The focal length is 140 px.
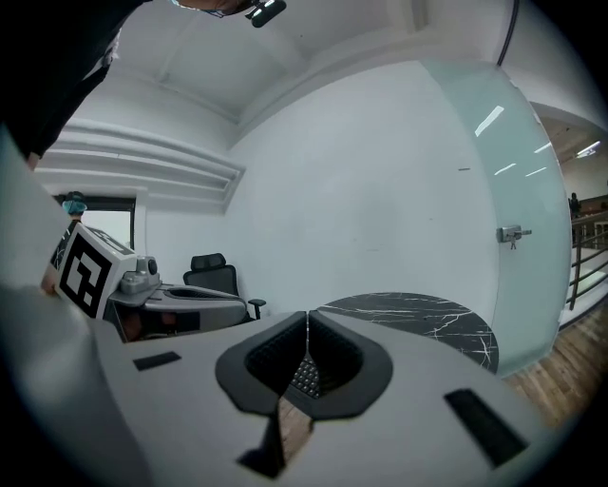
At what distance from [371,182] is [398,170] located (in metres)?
0.19

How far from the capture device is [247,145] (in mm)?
1425

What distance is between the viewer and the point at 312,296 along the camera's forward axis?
1.08 meters

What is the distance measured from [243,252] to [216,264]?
317 millimetres

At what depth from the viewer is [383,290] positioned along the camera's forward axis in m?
0.83

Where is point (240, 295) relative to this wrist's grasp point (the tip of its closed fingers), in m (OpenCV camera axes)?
(-0.780, 0.583, 1.442)

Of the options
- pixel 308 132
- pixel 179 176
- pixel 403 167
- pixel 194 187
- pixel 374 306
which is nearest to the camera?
pixel 374 306

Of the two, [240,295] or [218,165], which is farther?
[240,295]

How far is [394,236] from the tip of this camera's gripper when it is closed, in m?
0.88

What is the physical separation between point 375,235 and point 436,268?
42.6cm

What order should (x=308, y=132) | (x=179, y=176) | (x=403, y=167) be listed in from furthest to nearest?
(x=179, y=176) → (x=308, y=132) → (x=403, y=167)

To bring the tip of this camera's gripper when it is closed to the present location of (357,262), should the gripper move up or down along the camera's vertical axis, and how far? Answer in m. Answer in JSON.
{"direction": "down", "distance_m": 0.090}

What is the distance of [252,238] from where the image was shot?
4.607 feet

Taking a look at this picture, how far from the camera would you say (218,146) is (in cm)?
152.5

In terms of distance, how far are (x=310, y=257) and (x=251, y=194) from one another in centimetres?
90.8

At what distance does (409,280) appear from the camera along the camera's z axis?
75.0 cm

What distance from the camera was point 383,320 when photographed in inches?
21.43

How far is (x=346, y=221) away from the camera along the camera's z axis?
948 mm

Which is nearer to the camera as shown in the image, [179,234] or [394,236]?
[394,236]

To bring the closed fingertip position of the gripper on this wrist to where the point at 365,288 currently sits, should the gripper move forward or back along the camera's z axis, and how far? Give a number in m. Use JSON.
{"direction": "forward", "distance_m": 0.781}

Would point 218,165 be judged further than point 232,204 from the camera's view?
No

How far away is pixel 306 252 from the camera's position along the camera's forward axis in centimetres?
110.3

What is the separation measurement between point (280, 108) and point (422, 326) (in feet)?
6.83

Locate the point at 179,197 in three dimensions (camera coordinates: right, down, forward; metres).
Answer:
(-1.382, -0.474, 1.204)

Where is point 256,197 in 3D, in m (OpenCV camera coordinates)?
(-0.515, -0.441, 1.357)

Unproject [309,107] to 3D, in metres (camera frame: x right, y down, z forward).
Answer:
(0.015, -1.205, 1.020)

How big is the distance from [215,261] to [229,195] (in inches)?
32.11
